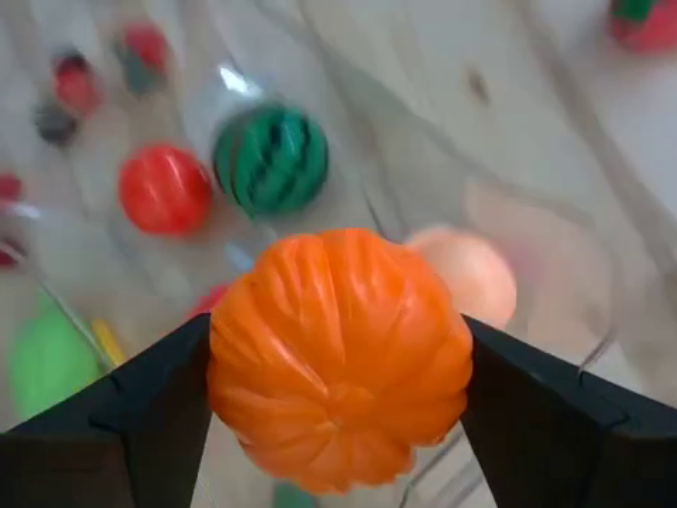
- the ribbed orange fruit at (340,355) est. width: 4.8 centimetres
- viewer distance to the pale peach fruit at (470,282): 20.8 centimetres
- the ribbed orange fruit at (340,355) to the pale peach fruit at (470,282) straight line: 14.7 centimetres
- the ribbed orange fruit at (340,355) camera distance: 7.9 centimetres
